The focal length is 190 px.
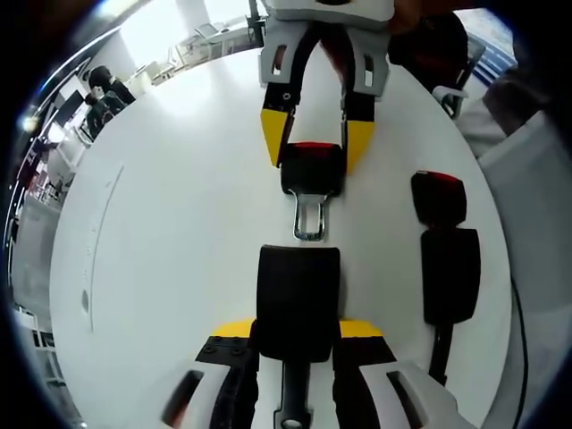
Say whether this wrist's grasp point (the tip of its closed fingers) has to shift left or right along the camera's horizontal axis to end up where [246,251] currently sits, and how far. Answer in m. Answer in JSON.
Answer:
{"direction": "left", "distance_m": 0.044}

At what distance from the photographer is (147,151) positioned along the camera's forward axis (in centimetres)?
22.9

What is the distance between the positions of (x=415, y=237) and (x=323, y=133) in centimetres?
14.0

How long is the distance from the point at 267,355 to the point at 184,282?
0.102 metres

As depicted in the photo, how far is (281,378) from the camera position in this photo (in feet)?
0.368

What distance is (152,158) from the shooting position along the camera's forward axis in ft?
0.715

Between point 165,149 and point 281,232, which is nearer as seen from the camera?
point 281,232

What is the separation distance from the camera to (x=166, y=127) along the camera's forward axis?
0.801ft

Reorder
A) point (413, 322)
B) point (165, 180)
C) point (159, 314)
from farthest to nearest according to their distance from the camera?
point (165, 180), point (159, 314), point (413, 322)

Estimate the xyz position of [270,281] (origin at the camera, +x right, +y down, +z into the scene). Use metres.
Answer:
(-0.014, 0.032, 0.107)

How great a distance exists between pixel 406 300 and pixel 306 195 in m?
0.119

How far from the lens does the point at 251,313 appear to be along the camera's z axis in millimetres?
134

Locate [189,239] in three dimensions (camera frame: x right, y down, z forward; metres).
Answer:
(-0.102, 0.012, 0.162)

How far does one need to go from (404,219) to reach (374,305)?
0.078 m

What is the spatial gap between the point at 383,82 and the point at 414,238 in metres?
0.131

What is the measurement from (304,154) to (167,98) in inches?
17.21

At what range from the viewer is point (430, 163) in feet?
0.535

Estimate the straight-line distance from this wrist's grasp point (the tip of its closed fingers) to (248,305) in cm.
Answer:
4.5

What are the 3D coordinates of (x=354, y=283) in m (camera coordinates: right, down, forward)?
(0.045, 0.043, 0.134)

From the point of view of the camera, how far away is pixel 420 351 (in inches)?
4.16

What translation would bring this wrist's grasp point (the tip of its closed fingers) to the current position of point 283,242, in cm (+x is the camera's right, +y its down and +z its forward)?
(-1.2, -4.6, 3.5)

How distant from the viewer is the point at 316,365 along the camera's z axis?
0.115 metres

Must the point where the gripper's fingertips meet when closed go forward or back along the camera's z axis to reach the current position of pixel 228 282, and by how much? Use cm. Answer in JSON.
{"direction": "forward", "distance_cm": 2.9}

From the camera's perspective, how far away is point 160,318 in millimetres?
137

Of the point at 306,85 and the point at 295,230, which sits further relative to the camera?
the point at 306,85

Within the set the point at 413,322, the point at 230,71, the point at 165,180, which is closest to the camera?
the point at 413,322
